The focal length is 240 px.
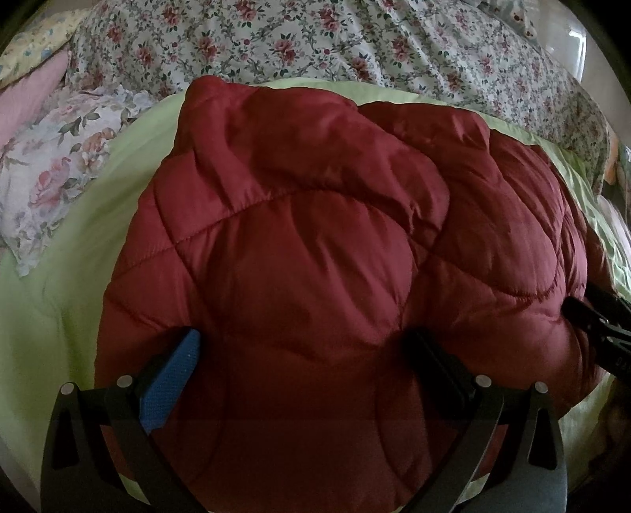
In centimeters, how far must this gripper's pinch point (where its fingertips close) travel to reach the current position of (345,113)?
13.9

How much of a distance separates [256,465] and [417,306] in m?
0.097

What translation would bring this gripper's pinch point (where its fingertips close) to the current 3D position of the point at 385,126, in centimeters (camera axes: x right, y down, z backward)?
(6.5, -13.9, -3.4)

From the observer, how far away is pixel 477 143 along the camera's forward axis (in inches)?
5.84

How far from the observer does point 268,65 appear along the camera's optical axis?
33.9 centimetres

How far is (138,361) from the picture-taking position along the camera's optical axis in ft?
0.284

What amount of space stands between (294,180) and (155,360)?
0.101 m

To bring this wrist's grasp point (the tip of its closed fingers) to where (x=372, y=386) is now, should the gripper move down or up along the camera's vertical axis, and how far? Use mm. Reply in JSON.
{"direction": "down", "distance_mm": 18}

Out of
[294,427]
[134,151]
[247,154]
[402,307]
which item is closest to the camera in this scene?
[294,427]

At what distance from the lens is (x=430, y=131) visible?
0.154 meters

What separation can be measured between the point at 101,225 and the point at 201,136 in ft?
0.702

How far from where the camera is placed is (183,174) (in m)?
0.110

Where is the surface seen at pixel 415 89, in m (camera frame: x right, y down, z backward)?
(0.229, -0.345, -0.371)

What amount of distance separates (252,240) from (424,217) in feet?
0.266

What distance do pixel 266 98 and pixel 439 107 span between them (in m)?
0.151

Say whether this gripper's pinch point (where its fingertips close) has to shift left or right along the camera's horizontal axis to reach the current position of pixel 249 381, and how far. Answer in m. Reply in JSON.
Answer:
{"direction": "left", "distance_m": 0.022}

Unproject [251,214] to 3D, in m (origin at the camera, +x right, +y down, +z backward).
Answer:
(-0.024, -0.020, -0.109)

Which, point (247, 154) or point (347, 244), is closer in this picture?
point (347, 244)

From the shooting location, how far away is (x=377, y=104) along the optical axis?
185 millimetres

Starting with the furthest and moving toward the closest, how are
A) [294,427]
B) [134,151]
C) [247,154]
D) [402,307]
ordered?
[134,151] > [247,154] > [402,307] > [294,427]

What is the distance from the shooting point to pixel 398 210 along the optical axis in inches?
4.21

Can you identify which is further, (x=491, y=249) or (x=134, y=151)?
(x=134, y=151)

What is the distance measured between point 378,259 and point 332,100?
0.131m

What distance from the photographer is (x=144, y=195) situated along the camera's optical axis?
0.347 feet

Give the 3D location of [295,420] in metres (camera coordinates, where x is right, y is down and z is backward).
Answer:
(-0.003, 0.064, -0.080)

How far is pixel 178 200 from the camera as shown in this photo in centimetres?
10.5
